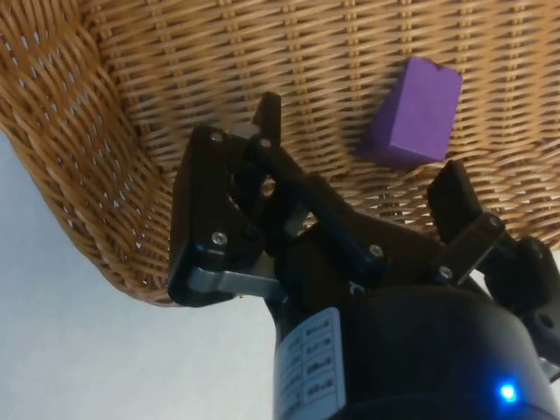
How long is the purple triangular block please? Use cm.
5.5 centimetres
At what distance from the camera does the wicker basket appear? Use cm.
25.1 centimetres
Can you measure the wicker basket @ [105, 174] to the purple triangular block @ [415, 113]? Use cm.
14.8 centimetres
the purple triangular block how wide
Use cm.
3.5 centimetres
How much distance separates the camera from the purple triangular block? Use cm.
24.9 centimetres
